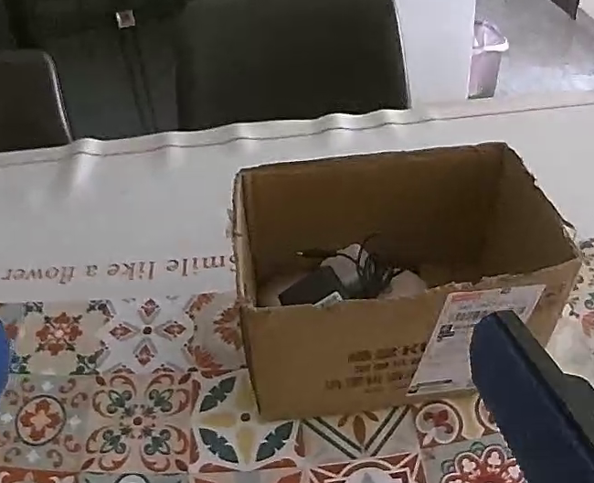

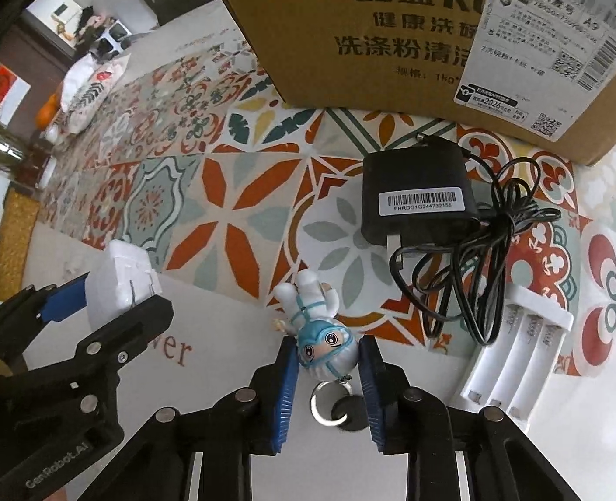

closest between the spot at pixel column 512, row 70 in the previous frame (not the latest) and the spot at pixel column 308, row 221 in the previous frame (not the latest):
The spot at pixel column 308, row 221 in the previous frame (not the latest).
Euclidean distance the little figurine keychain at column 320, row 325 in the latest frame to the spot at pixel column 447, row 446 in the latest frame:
3 inches.
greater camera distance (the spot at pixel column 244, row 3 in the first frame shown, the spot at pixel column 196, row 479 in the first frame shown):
The spot at pixel column 244, row 3 in the first frame shown.
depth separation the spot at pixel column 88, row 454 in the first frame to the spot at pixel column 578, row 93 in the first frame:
14 inches.
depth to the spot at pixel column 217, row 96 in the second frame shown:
9 inches.
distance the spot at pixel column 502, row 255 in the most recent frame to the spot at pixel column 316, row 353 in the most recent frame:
4 inches.
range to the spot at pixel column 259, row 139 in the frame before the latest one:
29 inches.
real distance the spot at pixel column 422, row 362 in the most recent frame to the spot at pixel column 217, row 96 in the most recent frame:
11 inches.
